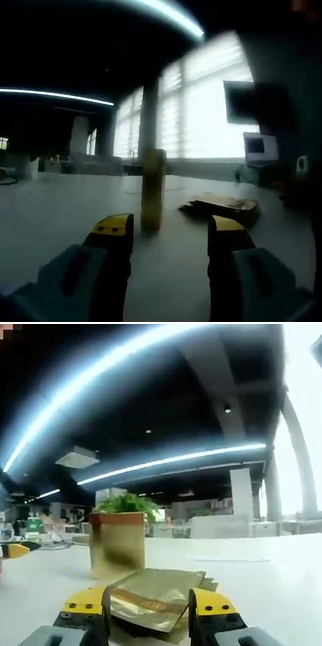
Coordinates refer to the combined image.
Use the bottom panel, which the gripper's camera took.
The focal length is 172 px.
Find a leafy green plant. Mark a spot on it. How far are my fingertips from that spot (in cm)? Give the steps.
Where the fingertips would meet: pixel (169, 577), depth ≈ 12.8 cm
Leafy green plant: pixel (130, 503), depth ≈ 96.3 cm
Forward = object depth - fingertip depth = 96.3 - 12.8 = 83.5 cm
Right of the fingertips ≈ -15.2 cm
Down from the fingertips ≈ -8.2 cm
Straight-line distance = sqrt(forward^2 + right^2 + down^2) = sqrt(83.5^2 + (-15.2)^2 + (-8.2)^2) = 85.3 cm
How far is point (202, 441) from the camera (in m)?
3.62
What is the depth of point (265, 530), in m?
2.43
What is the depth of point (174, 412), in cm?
270.9
